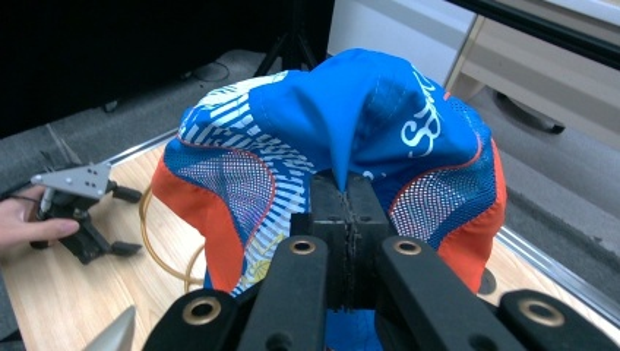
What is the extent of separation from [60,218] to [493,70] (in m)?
1.460

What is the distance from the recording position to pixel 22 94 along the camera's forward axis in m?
1.183

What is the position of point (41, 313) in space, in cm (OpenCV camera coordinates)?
(-34.8, 18.0, 41.1)

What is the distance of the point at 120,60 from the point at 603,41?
1629mm

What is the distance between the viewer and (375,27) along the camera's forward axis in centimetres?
152.8

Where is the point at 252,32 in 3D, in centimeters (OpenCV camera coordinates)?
(-31.8, -79.1, 176.0)

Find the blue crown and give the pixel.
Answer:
[350, 132]

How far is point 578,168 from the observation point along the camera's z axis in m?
1.511

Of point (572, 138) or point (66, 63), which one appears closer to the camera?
point (66, 63)

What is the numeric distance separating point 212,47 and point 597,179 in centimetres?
197.4

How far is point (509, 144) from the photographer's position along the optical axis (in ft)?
5.237

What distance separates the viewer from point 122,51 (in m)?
1.331

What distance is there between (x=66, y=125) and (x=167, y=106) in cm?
45.3

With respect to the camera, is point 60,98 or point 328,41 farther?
point 328,41

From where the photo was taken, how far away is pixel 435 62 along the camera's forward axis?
1415 millimetres

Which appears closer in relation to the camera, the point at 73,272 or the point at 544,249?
the point at 73,272

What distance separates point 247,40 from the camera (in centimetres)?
177.4

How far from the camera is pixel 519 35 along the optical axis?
1.149 m
